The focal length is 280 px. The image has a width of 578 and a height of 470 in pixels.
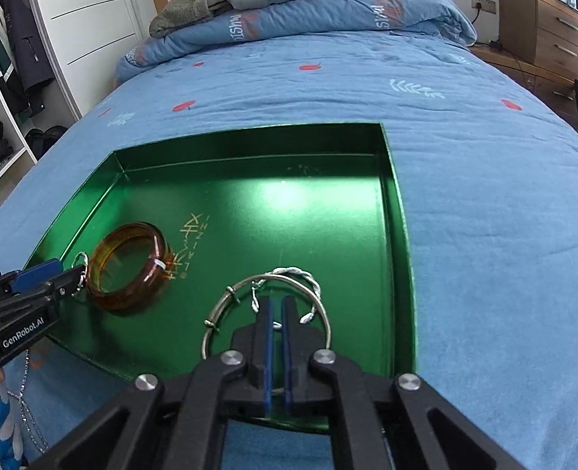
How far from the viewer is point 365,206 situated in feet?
0.645

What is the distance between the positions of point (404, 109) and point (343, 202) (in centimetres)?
20.5

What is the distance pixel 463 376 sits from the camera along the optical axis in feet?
0.357

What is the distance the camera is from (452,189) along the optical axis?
0.653 feet

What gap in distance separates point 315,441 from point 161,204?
0.742 feet

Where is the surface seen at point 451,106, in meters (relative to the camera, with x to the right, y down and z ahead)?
(0.231, -0.178, 0.308)

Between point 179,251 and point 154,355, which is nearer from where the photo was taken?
point 154,355

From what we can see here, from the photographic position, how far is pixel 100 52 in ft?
3.357

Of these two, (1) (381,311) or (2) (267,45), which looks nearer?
(1) (381,311)

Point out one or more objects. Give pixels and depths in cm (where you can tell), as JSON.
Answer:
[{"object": "thin silver bangle", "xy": [220, 314]}, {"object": "tray", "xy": [397, 215], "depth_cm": 15.3}, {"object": "small twisted silver ring", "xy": [296, 276]}]

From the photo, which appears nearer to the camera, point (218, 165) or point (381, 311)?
point (381, 311)

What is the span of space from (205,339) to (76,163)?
1.497 ft

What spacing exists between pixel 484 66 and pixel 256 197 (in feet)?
2.394

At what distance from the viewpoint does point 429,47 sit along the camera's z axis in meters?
0.591

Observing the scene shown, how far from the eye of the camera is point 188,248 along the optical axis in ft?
0.639

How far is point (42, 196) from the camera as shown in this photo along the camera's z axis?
33.5 cm

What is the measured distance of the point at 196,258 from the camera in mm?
187

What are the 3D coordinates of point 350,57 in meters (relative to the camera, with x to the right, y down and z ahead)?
(0.143, -0.394, 0.514)
